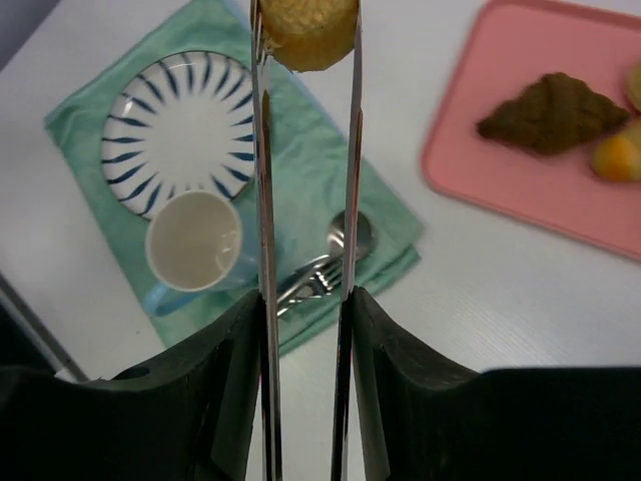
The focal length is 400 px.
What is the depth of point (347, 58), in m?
0.43
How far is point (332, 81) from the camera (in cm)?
42.5
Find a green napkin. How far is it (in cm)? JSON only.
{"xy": [310, 149], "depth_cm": 40.8}
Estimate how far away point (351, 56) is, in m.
0.43
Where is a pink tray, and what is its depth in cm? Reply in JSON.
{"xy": [522, 40], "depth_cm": 39.3}
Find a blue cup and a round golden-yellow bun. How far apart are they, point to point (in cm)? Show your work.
Blue cup: pixel (201, 246), depth ≈ 35.4 cm
Round golden-yellow bun: pixel (307, 37), depth ≈ 17.3 cm
Difference in the image plane ≈ 13.7 cm
Depth difference = 35.4 − 17.3 = 18.1 cm
Straight-line distance = √(difference in the image plane² + depth difference²) = √(13.7² + 18.1²) = 22.7 cm
